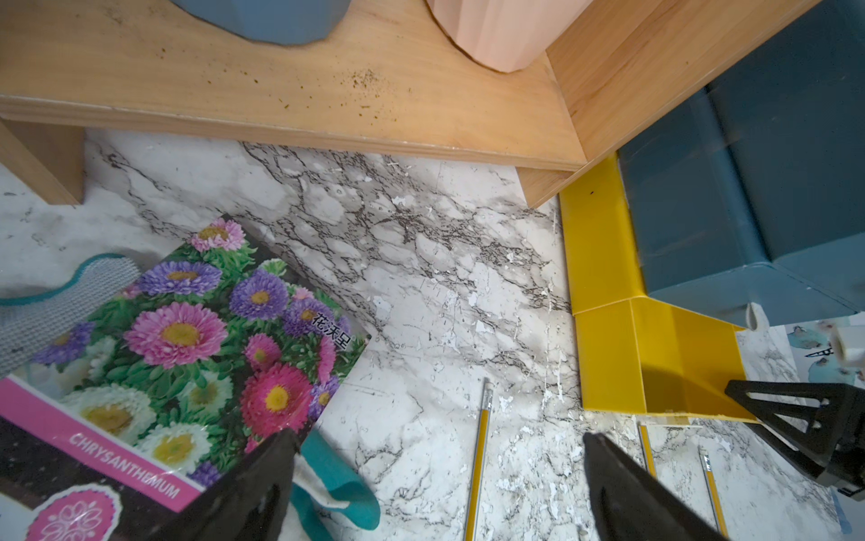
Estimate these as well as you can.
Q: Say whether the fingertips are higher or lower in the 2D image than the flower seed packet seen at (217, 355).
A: Lower.
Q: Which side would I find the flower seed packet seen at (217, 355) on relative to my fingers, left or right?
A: Left.
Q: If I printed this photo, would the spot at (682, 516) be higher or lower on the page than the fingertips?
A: Lower.
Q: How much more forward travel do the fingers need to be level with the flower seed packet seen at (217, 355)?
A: Approx. 5.8 centimeters.
